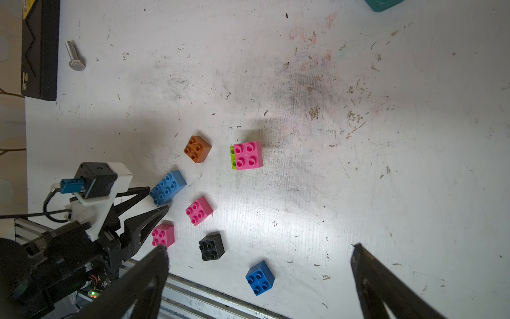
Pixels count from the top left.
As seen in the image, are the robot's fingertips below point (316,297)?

No.

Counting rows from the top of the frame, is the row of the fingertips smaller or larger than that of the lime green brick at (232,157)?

The row number is larger for the fingertips.

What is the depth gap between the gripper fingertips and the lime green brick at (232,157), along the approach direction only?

It's 16 cm.

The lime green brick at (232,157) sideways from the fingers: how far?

4 cm to the left, roughly.

